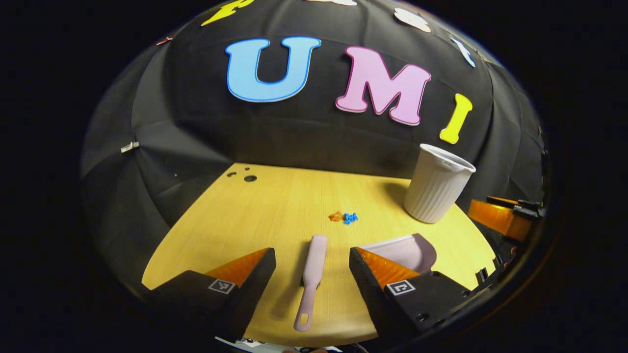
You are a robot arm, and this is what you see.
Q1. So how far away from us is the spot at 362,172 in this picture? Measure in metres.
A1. The camera is 0.69 metres from the spot at 362,172.

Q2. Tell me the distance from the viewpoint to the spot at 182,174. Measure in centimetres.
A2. Looks like 50 centimetres.

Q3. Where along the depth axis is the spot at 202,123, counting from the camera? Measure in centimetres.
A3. That's 49 centimetres.

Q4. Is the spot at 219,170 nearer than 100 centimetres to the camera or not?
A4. yes

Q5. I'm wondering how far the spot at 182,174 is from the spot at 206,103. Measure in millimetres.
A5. Somewhere around 351 millimetres.

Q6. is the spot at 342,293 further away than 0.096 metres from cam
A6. yes

